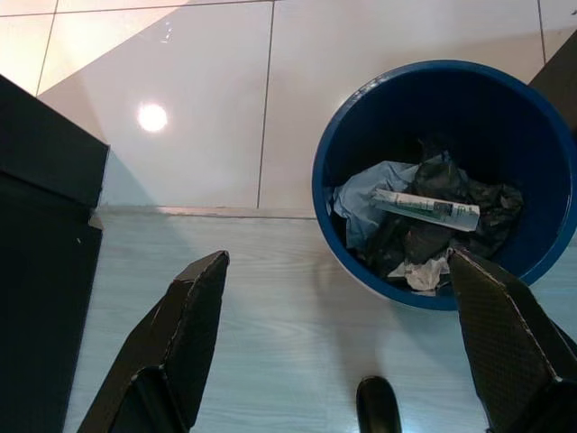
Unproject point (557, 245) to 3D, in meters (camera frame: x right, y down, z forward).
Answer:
(0.279, 0.032, 0.384)

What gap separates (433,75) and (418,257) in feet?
0.815

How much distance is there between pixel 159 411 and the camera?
0.070 metres

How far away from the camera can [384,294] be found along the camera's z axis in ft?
1.316

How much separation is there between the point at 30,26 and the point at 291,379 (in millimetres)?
1050

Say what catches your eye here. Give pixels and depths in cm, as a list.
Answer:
- white tube (425,207): 49.5 cm

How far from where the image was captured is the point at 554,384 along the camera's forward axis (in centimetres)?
6.6

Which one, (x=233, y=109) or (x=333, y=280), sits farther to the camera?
(x=233, y=109)

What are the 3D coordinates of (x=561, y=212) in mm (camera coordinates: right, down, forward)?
(296, -4, 403)

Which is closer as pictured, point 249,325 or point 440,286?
point 440,286

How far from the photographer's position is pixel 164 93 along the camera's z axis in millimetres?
819

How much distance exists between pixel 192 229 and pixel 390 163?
422 mm

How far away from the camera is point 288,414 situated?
643 mm

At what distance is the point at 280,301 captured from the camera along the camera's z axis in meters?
0.688

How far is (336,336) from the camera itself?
0.663m

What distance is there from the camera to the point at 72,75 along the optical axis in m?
0.860

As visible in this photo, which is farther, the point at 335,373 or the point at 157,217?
the point at 157,217

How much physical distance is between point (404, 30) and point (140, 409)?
2.898 feet
